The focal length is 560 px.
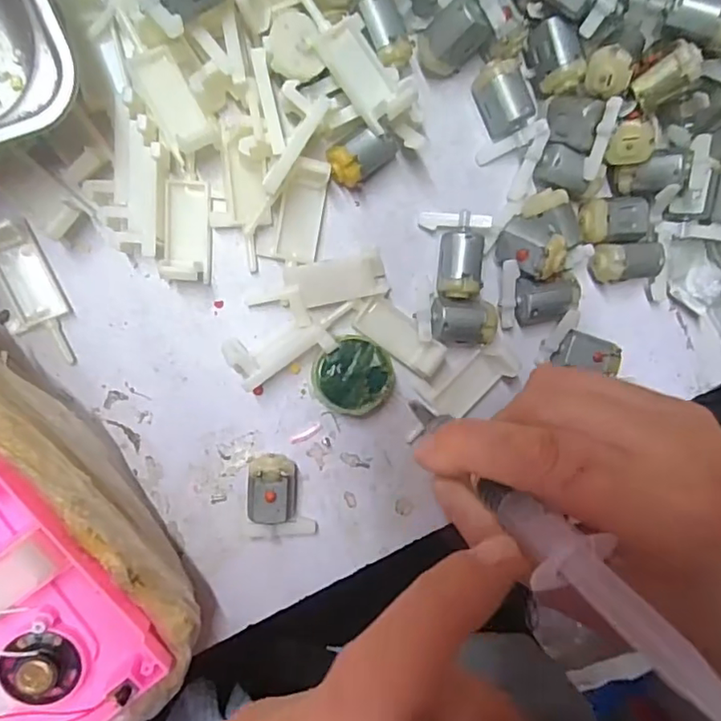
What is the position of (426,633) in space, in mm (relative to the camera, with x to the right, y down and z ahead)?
(14, 57, 116)

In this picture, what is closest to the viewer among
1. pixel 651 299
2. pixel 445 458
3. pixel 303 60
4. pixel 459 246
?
pixel 445 458

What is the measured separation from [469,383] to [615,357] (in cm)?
6.6

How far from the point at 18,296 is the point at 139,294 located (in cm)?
4.6

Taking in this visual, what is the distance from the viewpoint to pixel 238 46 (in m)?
0.210

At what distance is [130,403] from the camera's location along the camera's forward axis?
23.8 cm

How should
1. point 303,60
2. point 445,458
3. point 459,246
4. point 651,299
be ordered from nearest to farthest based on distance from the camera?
point 445,458 < point 303,60 < point 459,246 < point 651,299

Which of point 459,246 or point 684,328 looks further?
point 684,328

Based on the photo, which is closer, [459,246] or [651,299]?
[459,246]

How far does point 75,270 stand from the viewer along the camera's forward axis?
9.05 inches

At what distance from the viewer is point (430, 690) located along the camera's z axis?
0.114 metres

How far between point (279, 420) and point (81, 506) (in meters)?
0.084

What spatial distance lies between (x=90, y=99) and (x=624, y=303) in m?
0.247

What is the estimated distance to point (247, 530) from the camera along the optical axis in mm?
248

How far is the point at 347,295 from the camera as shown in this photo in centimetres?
23.7

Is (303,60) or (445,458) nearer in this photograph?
(445,458)

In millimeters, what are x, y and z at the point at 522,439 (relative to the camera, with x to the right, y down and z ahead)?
(47, 23, 162)

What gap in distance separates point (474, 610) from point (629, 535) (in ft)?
0.186

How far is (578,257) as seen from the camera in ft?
0.816

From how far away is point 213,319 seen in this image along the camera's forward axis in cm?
23.9

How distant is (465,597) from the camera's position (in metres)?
0.120

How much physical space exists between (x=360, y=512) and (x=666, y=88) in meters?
0.223

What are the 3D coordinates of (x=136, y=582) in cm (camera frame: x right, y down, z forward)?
(-8.1, 8.1, 20.3)
